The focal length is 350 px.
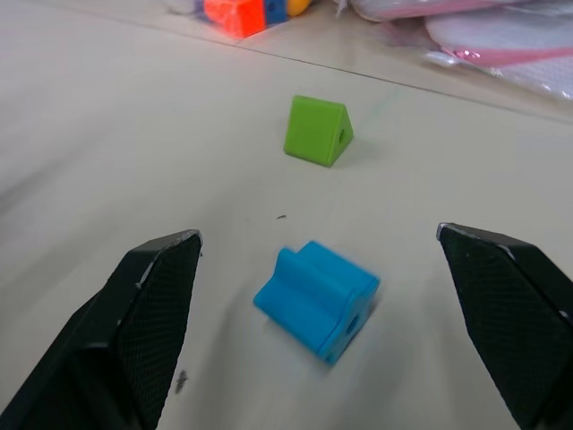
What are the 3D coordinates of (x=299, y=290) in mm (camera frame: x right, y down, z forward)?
(4, 26, 115)

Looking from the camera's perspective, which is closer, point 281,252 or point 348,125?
point 281,252

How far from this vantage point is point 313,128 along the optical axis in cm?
18.5

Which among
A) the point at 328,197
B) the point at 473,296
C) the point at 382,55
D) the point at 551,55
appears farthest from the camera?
the point at 382,55

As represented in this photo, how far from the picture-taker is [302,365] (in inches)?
4.45

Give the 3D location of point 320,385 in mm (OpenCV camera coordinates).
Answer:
(10, 54, 108)

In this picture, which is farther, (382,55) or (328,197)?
(382,55)

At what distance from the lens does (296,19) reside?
361mm

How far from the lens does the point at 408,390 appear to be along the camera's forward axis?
10.4cm

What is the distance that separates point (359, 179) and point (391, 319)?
0.08 meters

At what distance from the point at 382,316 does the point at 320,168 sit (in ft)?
0.29

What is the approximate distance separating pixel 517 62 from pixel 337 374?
23.8 cm

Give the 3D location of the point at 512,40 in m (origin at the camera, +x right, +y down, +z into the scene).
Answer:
(0.158, -0.120, 0.242)

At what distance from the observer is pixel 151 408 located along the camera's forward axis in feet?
0.23

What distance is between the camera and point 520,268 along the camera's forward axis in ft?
0.22

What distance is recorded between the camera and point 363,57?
28.7 cm

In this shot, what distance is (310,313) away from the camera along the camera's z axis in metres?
0.11

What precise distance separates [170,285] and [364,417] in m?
0.07

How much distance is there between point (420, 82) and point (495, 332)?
222 millimetres

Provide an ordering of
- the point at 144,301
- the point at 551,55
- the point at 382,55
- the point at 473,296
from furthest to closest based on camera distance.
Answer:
the point at 382,55
the point at 551,55
the point at 473,296
the point at 144,301

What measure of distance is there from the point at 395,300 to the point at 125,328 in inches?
3.75

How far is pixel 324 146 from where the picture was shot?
0.18 m

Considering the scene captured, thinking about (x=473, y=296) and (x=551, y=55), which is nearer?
(x=473, y=296)
